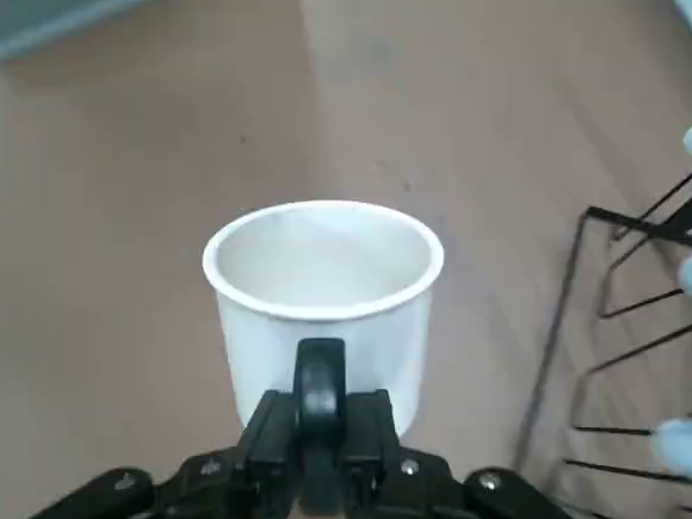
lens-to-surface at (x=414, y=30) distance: 0.47 metres
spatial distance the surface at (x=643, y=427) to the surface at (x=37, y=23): 0.66 metres
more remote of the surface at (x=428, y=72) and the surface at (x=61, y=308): The surface at (x=428, y=72)
